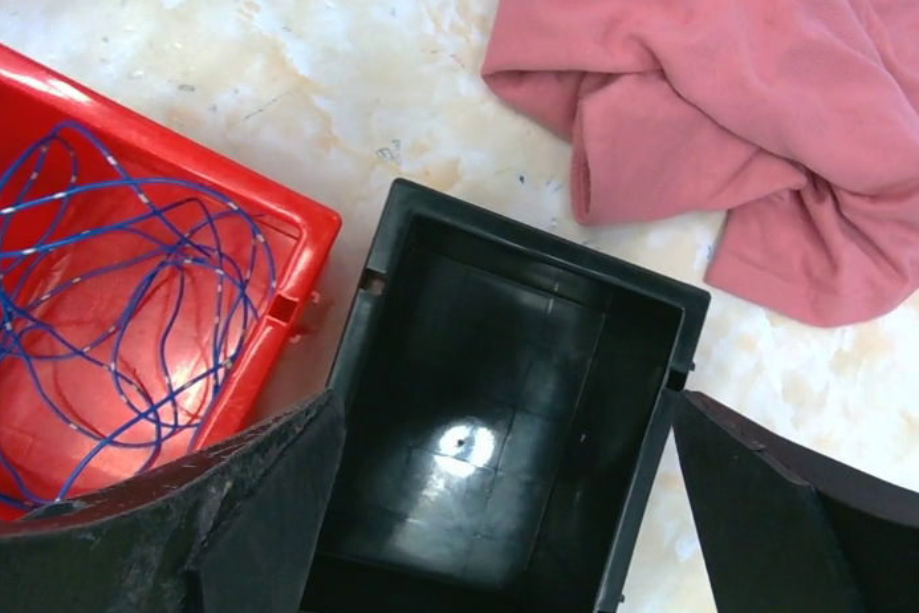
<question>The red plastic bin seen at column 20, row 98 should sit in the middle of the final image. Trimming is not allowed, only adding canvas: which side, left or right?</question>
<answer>left</answer>
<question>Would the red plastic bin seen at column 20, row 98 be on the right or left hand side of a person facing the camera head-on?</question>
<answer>right</answer>
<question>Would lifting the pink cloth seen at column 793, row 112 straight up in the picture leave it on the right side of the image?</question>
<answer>yes</answer>
